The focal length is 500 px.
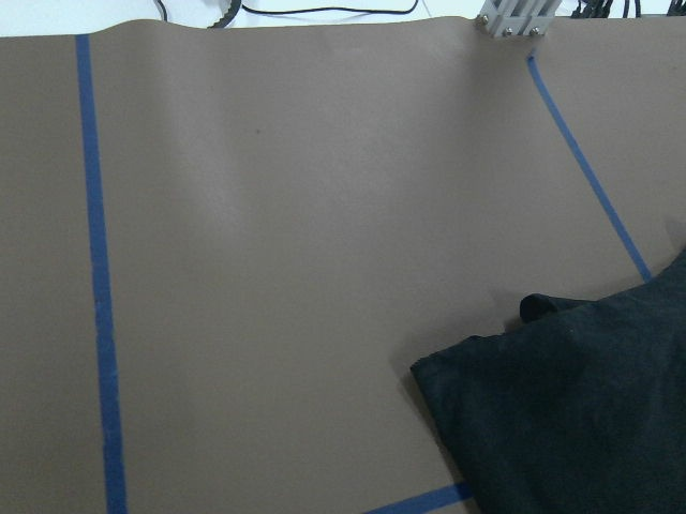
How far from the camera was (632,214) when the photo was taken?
428mm

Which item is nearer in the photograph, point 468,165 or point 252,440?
point 252,440

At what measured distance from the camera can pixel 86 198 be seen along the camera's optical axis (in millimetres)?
336

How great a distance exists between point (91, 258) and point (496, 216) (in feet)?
0.97

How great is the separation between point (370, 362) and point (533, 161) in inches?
9.39

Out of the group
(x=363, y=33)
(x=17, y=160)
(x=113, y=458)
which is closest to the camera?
(x=113, y=458)

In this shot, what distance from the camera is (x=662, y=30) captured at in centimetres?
56.3

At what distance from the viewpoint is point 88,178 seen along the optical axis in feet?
1.13

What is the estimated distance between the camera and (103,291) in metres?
0.31

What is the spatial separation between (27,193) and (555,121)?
1.427ft

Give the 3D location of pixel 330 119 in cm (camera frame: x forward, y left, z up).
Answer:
(41.0, 1.1, 11.6)

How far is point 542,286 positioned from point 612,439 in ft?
0.37

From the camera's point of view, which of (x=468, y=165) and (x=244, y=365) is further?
(x=468, y=165)

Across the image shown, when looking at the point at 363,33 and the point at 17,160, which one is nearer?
the point at 17,160

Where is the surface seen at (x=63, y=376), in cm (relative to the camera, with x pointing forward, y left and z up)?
(28.5, 16.0, -6.7)

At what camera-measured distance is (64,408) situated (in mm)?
278

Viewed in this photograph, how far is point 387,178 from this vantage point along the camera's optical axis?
0.39 m

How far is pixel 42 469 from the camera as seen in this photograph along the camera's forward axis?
0.862 ft

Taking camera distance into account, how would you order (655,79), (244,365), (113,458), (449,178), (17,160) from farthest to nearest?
(655,79), (449,178), (17,160), (244,365), (113,458)

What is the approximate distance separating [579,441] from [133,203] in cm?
33.1

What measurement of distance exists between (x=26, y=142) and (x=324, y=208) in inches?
8.37

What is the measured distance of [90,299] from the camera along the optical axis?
0.31 m

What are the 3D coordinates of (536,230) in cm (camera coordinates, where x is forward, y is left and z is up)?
(39.9, -15.4, 2.3)
